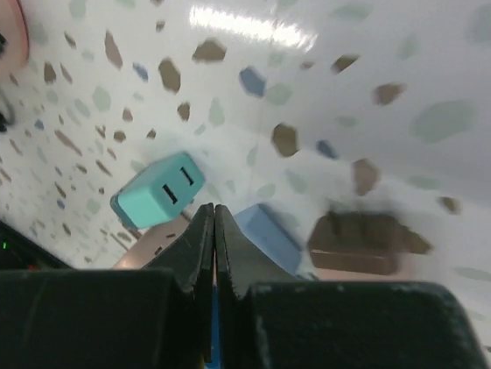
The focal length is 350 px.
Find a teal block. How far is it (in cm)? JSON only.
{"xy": [164, 188], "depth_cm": 19.6}
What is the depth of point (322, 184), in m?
0.175
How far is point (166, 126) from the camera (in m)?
0.210
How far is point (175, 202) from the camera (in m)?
0.198
